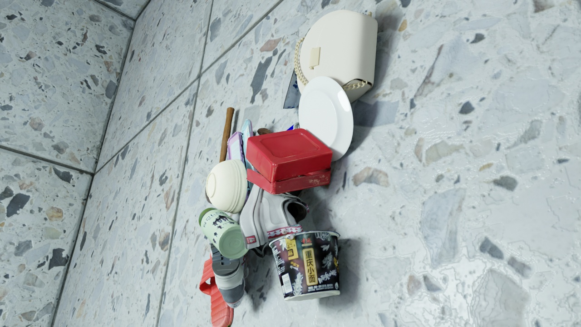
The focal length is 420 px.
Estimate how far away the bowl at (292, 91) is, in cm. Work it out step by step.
Edges: (293, 70), (284, 108)
Actual size ≈ 10.3 cm
Size in the image = √((293 - 284)² + (108 - 70)²) = 39 px
Depth = focal length · actual size / size in the image = 420 · 10.3 / 39 = 110.9 cm
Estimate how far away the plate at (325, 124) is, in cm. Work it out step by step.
Edges: (332, 78), (332, 161)
Actual size ≈ 18.2 cm
Size in the image = 161 - 78 = 83 px
Depth = focal length · actual size / size in the image = 420 · 18.2 / 83 = 92.1 cm
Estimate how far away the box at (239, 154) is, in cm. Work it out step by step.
Edges: (248, 119), (246, 199)
Actual size ≈ 22.0 cm
Size in the image = √((248 - 246)² + (199 - 119)²) = 80 px
Depth = focal length · actual size / size in the image = 420 · 22.0 / 80 = 115.5 cm
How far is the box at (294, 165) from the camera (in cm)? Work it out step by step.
Edges: (245, 155), (332, 155)
Actual size ≈ 18.8 cm
Size in the image = 332 - 245 = 87 px
Depth = focal length · actual size / size in the image = 420 · 18.8 / 87 = 90.8 cm
